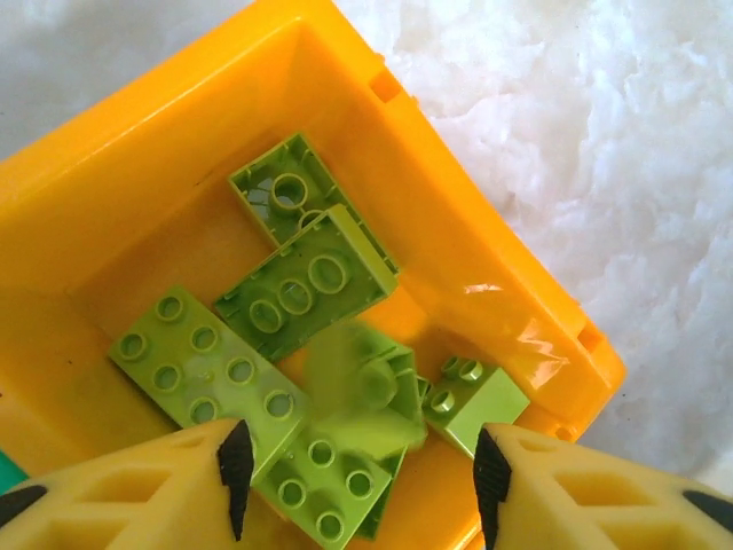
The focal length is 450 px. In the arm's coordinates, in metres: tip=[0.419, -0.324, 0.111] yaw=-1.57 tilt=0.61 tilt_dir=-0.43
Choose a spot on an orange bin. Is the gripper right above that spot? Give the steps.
Orange bin: pixel (149, 183)
Going straight down, the gripper lands at: (318, 402)
Offset right in the picture ≈ -0.050 m
Offset up in the picture ≈ 0.064 m
Picture right, in the arm's axes = (cos(yaw), sin(yaw)) = (cos(-1.57), sin(-1.57)) = (0.001, -1.000)
Picture up, in the arm's axes = (-sin(yaw), cos(yaw)) = (1.000, 0.001)
Move = offset right × picture right + offset up × picture up = -0.050 × (0.001, -1.000) + 0.064 × (1.000, 0.001) = (0.064, 0.050) m
Target = tip + move = (0.419, -0.324) + (0.064, 0.050) = (0.483, -0.274) m
Distance to move = √(0.064² + 0.050²) = 0.081 m
Lined up (within 0.02 m)? 0.081 ≥ 0.02, so no
